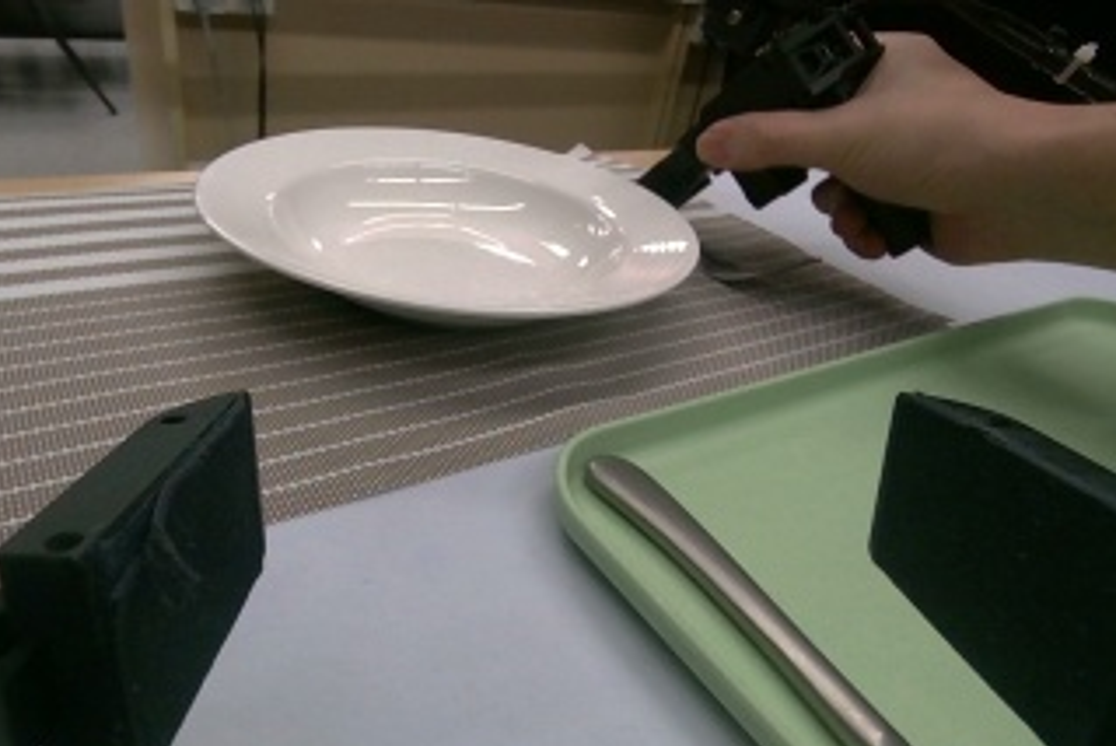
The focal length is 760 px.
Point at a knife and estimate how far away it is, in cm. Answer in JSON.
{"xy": [620, 481], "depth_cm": 22.1}
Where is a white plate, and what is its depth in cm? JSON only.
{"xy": [460, 229], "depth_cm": 37.4}
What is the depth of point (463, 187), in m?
0.389
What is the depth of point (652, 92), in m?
1.953
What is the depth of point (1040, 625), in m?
0.076
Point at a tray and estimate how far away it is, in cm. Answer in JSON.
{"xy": [764, 453], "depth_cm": 25.5}
